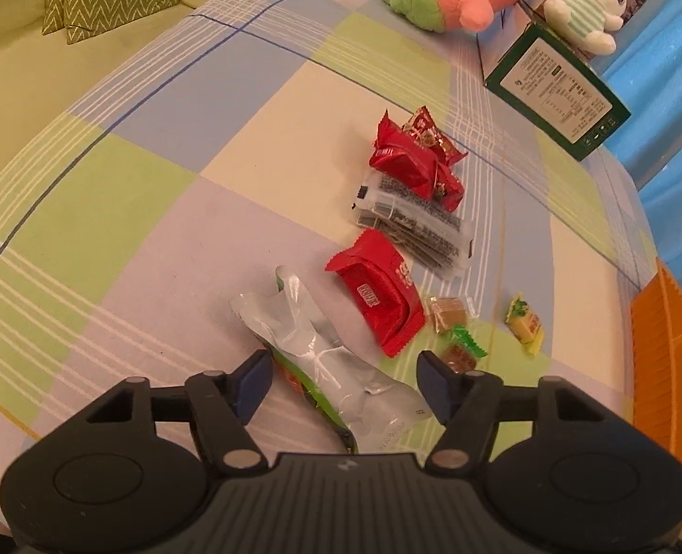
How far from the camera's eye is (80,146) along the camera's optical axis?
175 mm

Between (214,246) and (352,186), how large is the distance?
0.106 metres

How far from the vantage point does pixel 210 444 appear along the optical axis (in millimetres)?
64

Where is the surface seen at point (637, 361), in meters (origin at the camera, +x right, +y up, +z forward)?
(0.351, -0.102, 0.305)

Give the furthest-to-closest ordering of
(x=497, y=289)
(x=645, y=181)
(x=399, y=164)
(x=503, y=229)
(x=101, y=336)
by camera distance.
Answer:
(x=645, y=181), (x=503, y=229), (x=497, y=289), (x=399, y=164), (x=101, y=336)

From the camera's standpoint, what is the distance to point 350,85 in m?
0.294

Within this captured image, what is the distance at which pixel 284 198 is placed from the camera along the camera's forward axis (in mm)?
218

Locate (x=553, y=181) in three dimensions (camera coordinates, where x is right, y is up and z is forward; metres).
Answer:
(0.263, 0.118, 0.374)

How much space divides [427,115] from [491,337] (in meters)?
0.180

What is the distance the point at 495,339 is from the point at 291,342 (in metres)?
0.159

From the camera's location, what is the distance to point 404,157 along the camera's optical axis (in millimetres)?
231

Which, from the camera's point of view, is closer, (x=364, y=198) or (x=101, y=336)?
(x=101, y=336)

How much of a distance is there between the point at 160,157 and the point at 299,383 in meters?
0.161

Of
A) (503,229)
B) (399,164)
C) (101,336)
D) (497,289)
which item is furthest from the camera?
(503,229)

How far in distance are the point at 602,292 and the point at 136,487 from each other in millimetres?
443

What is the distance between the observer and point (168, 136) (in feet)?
0.668

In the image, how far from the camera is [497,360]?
0.231 m

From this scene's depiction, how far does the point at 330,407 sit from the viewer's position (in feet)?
0.483

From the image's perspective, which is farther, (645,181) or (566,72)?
(645,181)

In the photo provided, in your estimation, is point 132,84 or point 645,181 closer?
point 132,84

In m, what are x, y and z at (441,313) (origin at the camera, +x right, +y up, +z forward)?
(0.062, -0.023, 0.215)

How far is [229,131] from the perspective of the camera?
22.4 centimetres

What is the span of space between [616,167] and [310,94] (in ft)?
2.296
